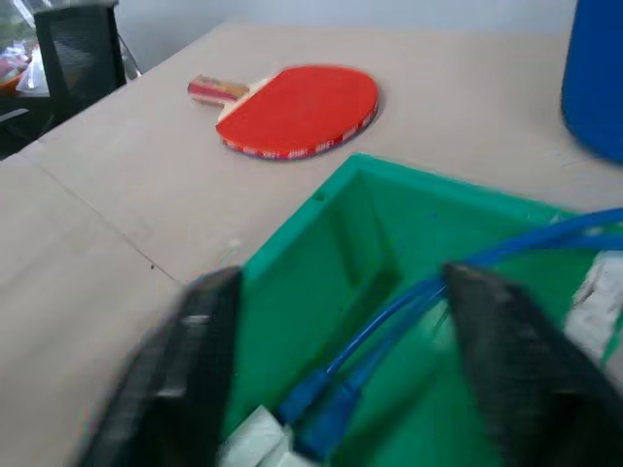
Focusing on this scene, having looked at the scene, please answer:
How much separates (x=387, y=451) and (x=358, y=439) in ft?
0.042

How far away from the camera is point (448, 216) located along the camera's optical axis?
165 millimetres

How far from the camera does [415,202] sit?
0.173 meters

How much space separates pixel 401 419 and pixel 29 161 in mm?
569

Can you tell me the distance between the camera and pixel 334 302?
0.195m

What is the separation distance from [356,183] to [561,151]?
17.5 cm

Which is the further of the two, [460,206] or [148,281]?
[148,281]

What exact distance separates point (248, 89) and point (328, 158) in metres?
0.160

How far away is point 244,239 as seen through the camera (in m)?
0.287

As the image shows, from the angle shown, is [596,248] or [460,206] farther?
[460,206]

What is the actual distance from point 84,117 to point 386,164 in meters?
0.551

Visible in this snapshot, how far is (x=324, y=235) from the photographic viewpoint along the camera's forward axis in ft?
0.593

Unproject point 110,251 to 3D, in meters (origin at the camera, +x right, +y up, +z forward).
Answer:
(-0.167, -0.015, 0.327)

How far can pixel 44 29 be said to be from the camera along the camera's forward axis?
91.1 cm

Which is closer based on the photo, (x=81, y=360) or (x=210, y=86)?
(x=81, y=360)

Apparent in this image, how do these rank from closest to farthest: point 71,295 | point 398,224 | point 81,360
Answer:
point 398,224
point 81,360
point 71,295

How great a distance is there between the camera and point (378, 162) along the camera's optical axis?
184mm

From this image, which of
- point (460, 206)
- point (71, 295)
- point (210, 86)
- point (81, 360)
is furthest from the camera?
point (210, 86)

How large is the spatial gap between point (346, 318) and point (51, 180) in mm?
426

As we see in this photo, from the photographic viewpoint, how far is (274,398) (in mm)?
178

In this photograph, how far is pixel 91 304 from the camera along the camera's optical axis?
289mm

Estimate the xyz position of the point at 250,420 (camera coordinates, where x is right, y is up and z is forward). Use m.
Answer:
(-0.024, -0.080, 0.165)

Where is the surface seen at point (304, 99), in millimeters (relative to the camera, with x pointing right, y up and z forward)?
(-2, 136, 390)
